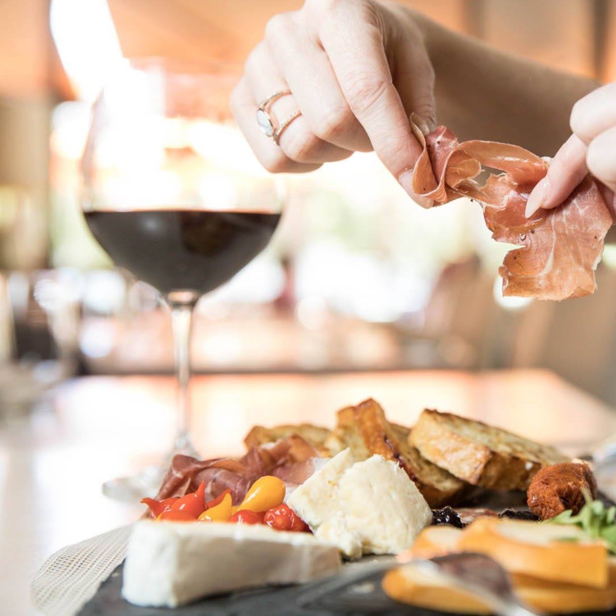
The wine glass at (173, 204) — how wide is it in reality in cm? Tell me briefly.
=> Just about 10.3 centimetres.
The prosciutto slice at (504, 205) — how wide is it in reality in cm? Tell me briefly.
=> Just about 5.1 centimetres.
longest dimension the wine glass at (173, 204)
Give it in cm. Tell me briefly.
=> Best guess, 22.1 centimetres.
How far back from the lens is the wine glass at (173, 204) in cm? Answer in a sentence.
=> The depth is 63.8 centimetres.
